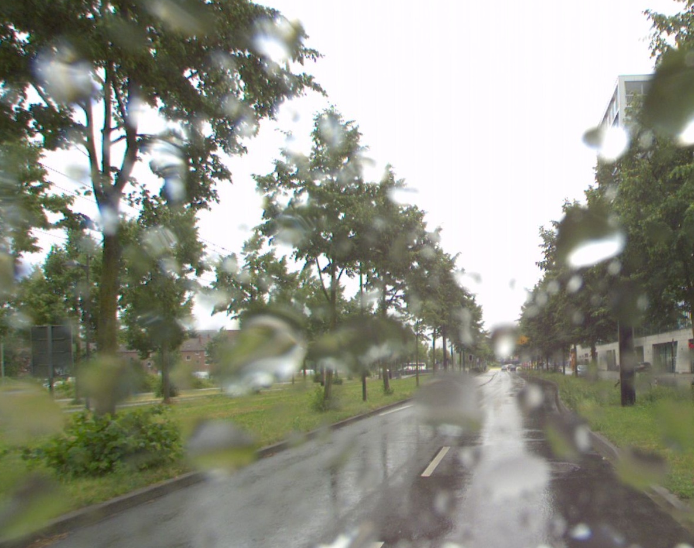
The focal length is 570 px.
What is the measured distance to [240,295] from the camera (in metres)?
42.5

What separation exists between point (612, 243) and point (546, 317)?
107 ft

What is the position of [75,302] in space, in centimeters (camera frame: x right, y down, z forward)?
(-1711, 230, 4401)

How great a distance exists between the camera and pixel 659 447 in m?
7.66

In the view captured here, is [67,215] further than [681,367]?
No

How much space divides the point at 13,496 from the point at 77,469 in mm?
1416

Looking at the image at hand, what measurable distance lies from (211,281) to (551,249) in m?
24.1

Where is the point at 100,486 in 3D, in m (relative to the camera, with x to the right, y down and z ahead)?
(-2.68, 2.41, 7.10)

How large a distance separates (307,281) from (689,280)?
38.4 metres

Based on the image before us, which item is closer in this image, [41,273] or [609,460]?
[609,460]

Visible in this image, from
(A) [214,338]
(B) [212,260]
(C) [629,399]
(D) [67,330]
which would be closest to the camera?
(C) [629,399]

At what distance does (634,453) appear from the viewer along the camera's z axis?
754 cm

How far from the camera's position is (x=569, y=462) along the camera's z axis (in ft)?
25.4

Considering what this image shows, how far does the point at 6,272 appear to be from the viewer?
23.9 m

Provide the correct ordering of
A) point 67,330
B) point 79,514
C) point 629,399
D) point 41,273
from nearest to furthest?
point 79,514
point 629,399
point 67,330
point 41,273

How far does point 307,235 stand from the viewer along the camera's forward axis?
17.4 meters

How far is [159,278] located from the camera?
103 ft

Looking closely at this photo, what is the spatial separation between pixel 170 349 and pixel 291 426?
43490 mm

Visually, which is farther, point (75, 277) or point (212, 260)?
point (75, 277)

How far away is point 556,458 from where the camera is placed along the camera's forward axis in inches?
319

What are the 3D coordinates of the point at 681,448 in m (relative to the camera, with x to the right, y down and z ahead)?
(4.95, 2.51, 7.31)

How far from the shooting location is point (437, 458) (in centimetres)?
888

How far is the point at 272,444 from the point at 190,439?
167cm
